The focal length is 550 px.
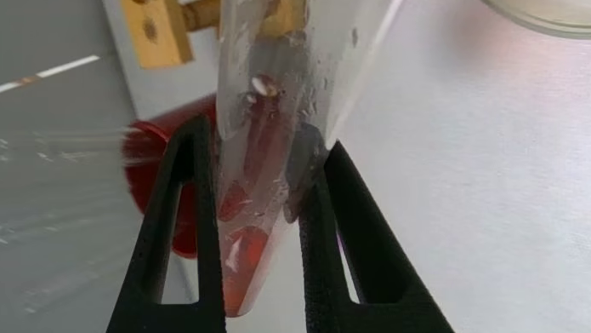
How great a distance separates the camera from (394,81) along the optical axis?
276 mm

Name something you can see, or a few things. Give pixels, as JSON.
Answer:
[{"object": "red-pigment test tube", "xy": [301, 66]}]

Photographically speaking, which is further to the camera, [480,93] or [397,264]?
[480,93]

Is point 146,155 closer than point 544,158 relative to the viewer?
No

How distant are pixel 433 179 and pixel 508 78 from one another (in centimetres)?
6.5

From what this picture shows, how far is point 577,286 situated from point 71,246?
36.2 centimetres

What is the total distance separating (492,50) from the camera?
0.239m

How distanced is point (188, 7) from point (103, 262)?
297mm

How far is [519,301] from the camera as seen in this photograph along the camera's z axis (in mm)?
285

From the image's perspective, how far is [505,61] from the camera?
0.778ft

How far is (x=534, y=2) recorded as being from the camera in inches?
8.53

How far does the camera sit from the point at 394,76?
0.274 meters

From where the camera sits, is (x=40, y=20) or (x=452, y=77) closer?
(x=452, y=77)

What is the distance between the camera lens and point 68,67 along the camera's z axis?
16.67 inches

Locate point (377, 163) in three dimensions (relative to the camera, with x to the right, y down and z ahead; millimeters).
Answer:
(42, -2, 305)

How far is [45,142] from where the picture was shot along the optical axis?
41.7 cm

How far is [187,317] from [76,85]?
398mm

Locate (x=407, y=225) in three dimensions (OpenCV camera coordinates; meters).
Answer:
(0.058, 0.031, 0.308)
